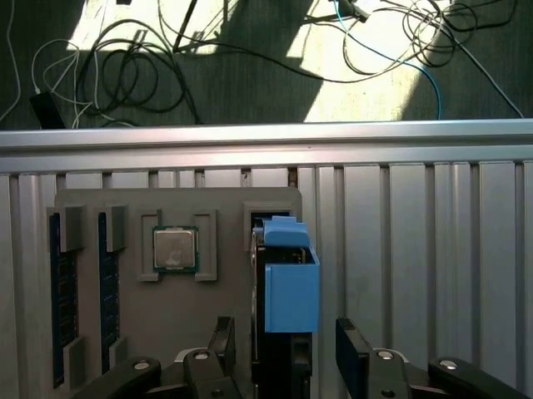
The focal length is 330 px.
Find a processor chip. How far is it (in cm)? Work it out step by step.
Location: (175, 243)
Edges: (175, 226), (175, 272)
Size in the image = 272 - 226 = 46 px
True size ≈ 3.7 cm
Depth = focal length × true size / size in the image = 330 × 3.7 / 46 = 26.5 cm
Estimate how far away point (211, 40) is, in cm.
110.6
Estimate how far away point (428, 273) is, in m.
0.287
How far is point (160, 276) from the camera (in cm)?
27.2
